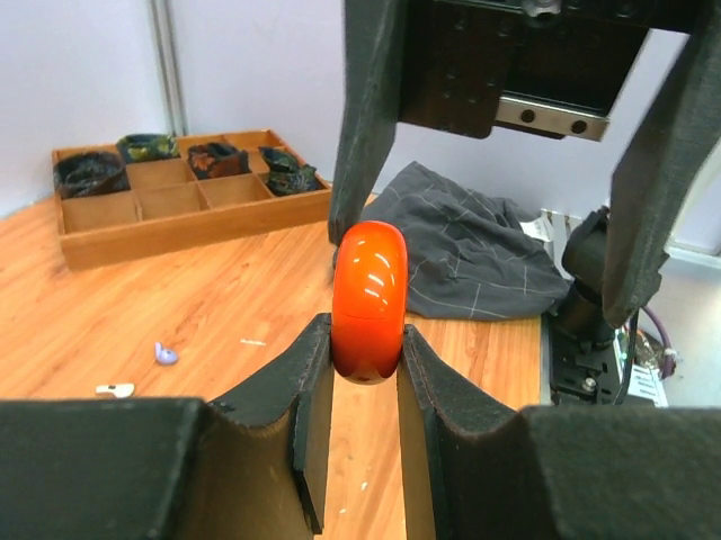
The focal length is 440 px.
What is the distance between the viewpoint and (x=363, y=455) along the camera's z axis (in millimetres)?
372

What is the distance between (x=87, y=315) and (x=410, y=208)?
40.0 cm

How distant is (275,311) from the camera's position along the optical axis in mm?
502

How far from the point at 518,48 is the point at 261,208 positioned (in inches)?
18.81

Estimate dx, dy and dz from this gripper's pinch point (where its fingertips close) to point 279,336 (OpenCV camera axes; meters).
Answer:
(-0.093, 0.049, 0.321)

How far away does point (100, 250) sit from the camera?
0.518 m

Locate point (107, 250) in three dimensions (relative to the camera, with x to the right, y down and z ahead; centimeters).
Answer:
(-31.1, -2.8, 52.2)

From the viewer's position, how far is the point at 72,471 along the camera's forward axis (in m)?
0.031

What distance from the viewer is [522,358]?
0.482m

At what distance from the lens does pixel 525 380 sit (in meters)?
0.457

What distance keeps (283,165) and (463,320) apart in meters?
0.332

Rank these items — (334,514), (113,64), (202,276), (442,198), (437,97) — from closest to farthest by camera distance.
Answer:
1. (437,97)
2. (334,514)
3. (202,276)
4. (442,198)
5. (113,64)

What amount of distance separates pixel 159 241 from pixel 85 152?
0.623 ft

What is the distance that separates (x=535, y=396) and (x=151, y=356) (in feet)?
1.264

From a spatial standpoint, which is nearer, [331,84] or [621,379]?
[621,379]

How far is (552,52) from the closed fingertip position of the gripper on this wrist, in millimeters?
123

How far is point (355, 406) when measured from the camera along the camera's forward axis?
0.410 m

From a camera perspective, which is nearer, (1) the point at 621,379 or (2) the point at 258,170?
(1) the point at 621,379

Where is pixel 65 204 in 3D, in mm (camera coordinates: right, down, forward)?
(-378, -87, 545)

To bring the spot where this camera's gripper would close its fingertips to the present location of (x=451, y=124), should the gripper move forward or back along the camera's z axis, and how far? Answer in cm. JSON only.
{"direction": "forward", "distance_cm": 3.1}

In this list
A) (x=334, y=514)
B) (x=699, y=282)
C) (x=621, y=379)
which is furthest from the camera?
(x=699, y=282)

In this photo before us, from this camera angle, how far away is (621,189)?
146 millimetres

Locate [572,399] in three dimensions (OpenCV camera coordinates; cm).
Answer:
(20.8, 12.8, 44.3)

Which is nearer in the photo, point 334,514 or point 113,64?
point 334,514

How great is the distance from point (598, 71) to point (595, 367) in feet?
1.263

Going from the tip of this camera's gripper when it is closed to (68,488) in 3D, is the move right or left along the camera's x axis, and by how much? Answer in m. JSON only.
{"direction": "left", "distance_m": 0.020}

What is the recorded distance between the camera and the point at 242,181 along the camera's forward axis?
25.65 inches
